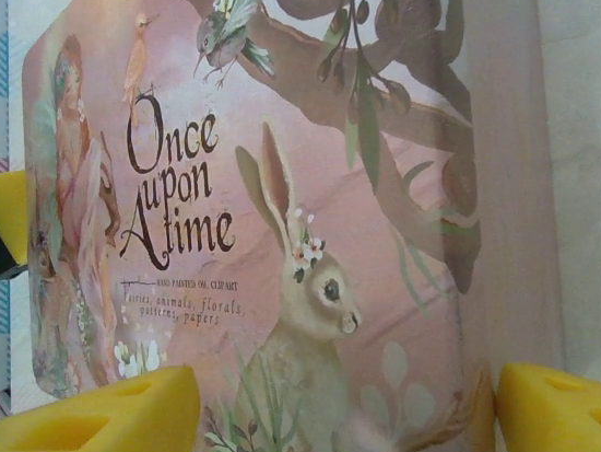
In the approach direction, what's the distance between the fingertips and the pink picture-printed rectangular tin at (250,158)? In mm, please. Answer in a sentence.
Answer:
Measured along the approach axis, the fingertips are short of the pink picture-printed rectangular tin at (250,158) by 37 millimetres.
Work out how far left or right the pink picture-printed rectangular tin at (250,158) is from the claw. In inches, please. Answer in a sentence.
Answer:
Lining my fingers up with the pink picture-printed rectangular tin at (250,158) takes a sideways move of 0.9 inches left.
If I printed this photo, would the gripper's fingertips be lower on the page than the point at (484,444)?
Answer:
No.
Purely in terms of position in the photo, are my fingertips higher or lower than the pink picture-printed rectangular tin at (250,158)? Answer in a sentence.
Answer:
In the photo, the fingertips appear lower than the pink picture-printed rectangular tin at (250,158).
